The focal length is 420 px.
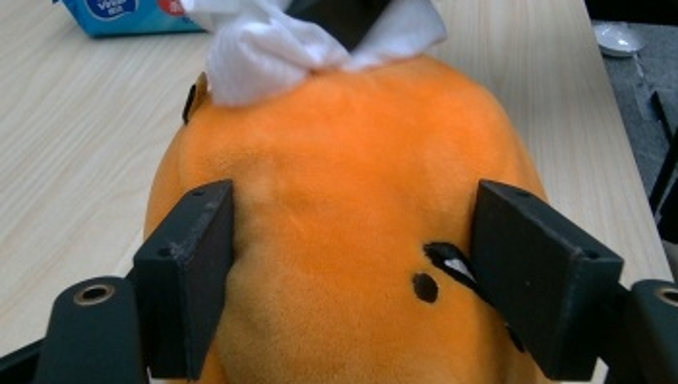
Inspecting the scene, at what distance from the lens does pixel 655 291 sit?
0.066 metres

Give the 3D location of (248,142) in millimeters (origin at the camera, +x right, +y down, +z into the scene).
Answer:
(-19, -11, 90)

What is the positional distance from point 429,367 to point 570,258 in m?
0.031

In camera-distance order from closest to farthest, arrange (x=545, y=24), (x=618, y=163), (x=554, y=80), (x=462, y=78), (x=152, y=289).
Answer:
1. (x=152, y=289)
2. (x=462, y=78)
3. (x=618, y=163)
4. (x=554, y=80)
5. (x=545, y=24)

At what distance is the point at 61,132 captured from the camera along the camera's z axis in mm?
234

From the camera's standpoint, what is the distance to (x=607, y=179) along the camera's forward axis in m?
0.215

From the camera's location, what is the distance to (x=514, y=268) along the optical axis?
3.21 inches

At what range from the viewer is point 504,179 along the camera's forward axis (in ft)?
0.322

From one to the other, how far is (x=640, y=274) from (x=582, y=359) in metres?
0.139

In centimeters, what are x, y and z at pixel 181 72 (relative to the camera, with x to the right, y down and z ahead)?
(-10.4, -7.8, 26.9)

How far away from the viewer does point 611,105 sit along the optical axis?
251 millimetres

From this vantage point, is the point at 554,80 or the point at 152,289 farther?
the point at 554,80

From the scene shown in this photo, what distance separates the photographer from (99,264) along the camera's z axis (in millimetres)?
180

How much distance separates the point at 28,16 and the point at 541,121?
384mm

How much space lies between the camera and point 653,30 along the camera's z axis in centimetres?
146.5

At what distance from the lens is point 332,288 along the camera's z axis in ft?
0.263

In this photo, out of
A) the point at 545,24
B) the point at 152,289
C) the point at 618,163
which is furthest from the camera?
the point at 545,24

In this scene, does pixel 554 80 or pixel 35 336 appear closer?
pixel 35 336

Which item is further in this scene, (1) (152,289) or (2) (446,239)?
(2) (446,239)

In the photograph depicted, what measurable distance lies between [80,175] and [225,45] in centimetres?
15.8

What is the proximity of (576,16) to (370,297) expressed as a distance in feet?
1.066

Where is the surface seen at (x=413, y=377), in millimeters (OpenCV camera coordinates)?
(13, 33, 77)

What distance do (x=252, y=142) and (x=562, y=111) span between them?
218 millimetres
